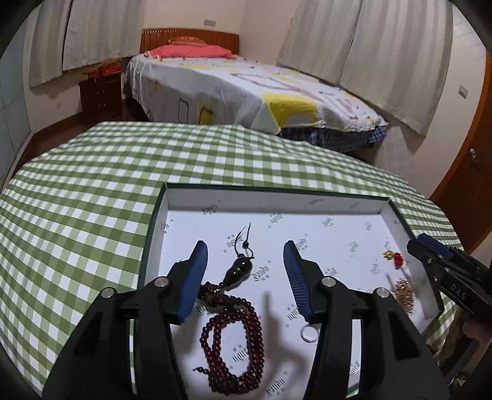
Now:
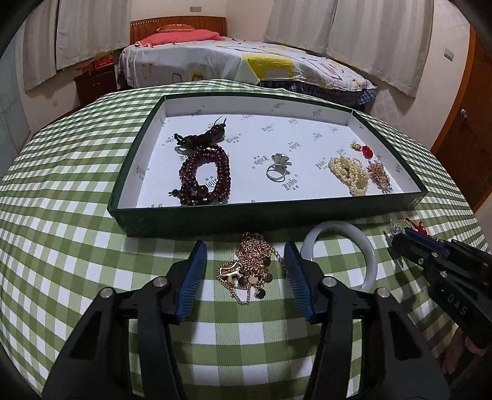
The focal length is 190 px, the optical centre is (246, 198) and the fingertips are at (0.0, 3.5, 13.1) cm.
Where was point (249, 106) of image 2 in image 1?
[278, 203]
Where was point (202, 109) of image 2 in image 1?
[217, 204]
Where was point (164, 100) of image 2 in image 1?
[166, 190]
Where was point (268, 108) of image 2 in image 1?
[302, 205]
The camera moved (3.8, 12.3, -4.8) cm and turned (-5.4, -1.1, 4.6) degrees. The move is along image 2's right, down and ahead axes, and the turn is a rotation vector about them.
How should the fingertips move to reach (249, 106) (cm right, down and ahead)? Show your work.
In image 1: (278, 203)
Lens distortion: too large to triangulate
Estimated depth ≈ 26.7 cm
Right of the camera ≈ 0.5 cm
Down from the camera ≈ -14.1 cm
Offset = (right, down, depth) - fingertips = (0.5, -14.1, 26.7) - (0.0, 3.5, 13.1) = (0.5, -17.6, 13.6) cm
Between the fingers? no
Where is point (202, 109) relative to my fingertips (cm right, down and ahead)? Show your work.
In image 1: (217, 204)
Lens distortion: too large to triangulate
Estimated depth ≈ 25.8 cm
Right of the camera ≈ -6.6 cm
Down from the camera ≈ -13.4 cm
Offset = (right, down, depth) - fingertips = (-6.6, -13.4, 25.8) - (0.0, 3.5, 13.1) = (-6.6, -16.9, 12.7) cm
Between the fingers? no
